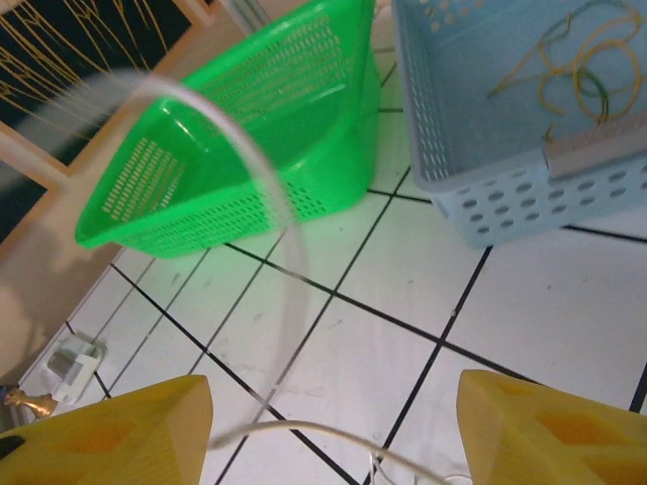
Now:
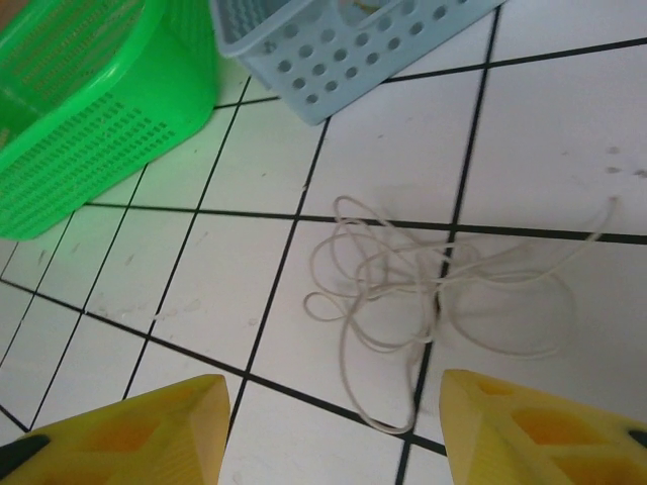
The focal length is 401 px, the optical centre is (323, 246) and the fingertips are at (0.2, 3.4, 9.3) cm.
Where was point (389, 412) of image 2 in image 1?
out of view
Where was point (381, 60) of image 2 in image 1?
[566, 211]
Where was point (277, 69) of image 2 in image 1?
[462, 205]
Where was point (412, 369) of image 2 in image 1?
out of view
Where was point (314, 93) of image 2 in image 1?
[488, 227]
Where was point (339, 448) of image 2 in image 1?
out of view
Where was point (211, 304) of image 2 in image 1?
[335, 399]
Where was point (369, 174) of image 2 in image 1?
[531, 326]
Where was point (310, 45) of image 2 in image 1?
[502, 193]
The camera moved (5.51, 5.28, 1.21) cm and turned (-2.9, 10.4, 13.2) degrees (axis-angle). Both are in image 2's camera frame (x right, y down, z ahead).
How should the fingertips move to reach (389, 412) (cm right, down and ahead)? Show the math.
Match in image 1: out of view, so can't triangulate
Depth ≈ 18.2 cm
Right of the camera = (x − centre x) × depth / focal length = (389 − 323) × 18.2 / 401 = 3.0 cm
Down from the camera = (y − centre y) × depth / focal length = (412 − 246) × 18.2 / 401 = 7.5 cm
Offset = (right, down, depth) − fingertips = (3.0, 7.5, 18.2) − (0.2, 3.4, 9.3) = (2.8, 4.1, 8.9) cm
Is that point where the fingertips would close? no
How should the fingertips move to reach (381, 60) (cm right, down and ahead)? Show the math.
Match in image 1: (566, 211)
Lens distortion: small
Corrected for the turn = (566, 211) rotated by (2.9, -10.4, -13.2) degrees = (462, 152)
Parallax in y = 152 − 60 = 92 px
Pixels from centre = 152 − 246 = -94 px
Depth = (focal length × move down − pixels from centre × move ahead) / parallax = (401 × 5.28 − (-94) × 1.21) / 92 = (2117.28 − (-113.74)) / 92 = 2231.02 / 92 = 24.3 cm
Right of the camera ≈ 3.6 cm
Down from the camera ≈ -11.4 cm
Offset = (right, down, depth) − fingertips = (3.6, -11.4, 24.3) − (0.2, 3.4, 9.3) = (3.4, -14.8, 15.0) cm
Is that point where the fingertips would close? no
